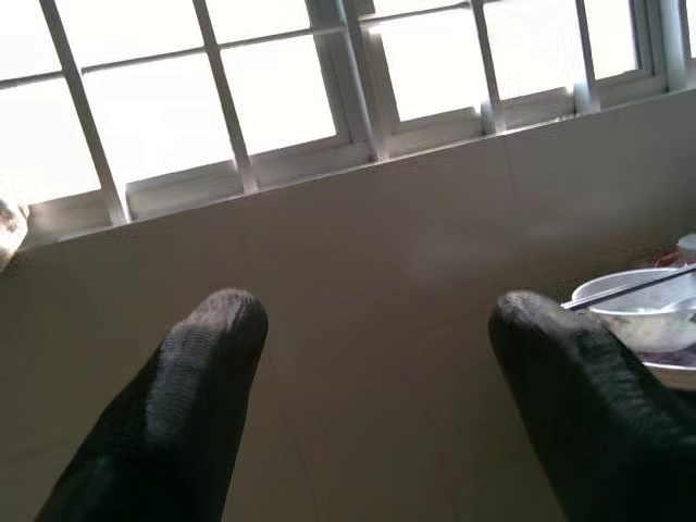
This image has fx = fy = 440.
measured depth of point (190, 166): 598 millimeters
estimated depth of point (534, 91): 712 millimeters
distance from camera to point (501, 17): 684 millimeters
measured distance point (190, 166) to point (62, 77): 181 millimeters
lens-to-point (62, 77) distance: 547 millimeters
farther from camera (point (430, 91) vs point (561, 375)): Point (430, 91)
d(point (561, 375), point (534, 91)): 750 millimeters
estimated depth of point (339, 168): 634 millimeters
